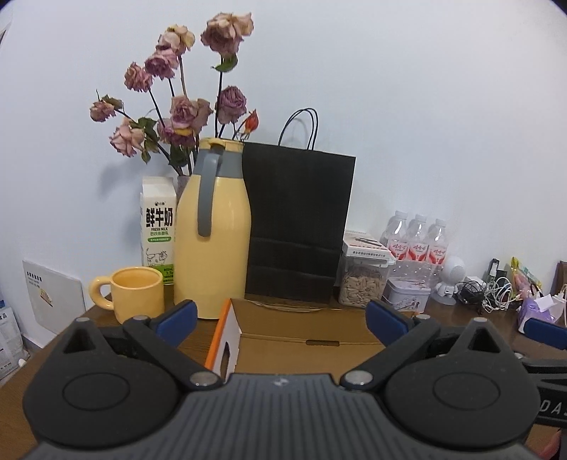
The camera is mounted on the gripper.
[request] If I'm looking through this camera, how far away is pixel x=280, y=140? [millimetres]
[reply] 610 millimetres
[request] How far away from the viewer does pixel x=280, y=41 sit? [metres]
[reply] 0.551 metres
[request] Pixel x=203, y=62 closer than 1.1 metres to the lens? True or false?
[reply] true
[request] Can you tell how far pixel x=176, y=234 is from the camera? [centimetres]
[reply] 43.3 centimetres
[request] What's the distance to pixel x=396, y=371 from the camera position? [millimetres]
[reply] 63 millimetres
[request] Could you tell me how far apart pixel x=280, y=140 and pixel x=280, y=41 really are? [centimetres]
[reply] 28.2 centimetres
